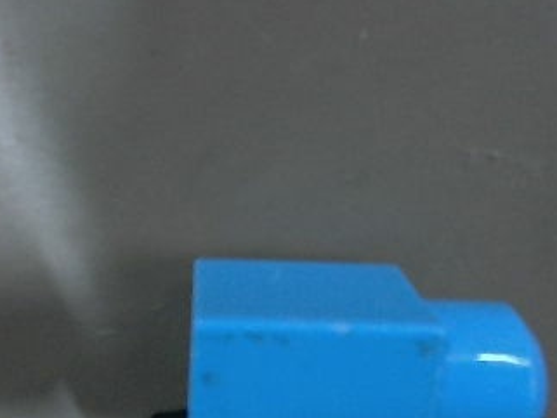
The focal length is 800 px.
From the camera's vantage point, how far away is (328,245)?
0.494 feet

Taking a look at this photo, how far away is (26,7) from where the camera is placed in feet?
0.441

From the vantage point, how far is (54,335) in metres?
0.151

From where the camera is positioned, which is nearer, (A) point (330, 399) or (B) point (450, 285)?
(A) point (330, 399)

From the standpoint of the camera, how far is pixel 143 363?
0.504 ft

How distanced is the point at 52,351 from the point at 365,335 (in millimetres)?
67

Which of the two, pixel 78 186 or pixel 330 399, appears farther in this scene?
pixel 78 186

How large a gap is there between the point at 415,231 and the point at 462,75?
30 mm

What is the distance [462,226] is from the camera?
0.499 ft

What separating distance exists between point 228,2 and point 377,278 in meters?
0.053

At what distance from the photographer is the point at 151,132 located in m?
0.142

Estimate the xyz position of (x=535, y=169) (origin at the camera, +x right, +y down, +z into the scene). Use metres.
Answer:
(0.048, -0.008, 0.150)

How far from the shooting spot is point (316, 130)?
0.145 m

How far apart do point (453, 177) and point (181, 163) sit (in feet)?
0.165

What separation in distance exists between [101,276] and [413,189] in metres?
0.060

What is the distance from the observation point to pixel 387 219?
0.150m

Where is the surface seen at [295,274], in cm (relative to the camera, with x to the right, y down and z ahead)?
(0.3, 1.1, 13.3)

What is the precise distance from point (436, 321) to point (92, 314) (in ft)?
0.217

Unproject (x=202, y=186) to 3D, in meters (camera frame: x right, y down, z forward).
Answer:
(-0.014, -0.004, 0.145)

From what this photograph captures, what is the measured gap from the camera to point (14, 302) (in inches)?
5.84
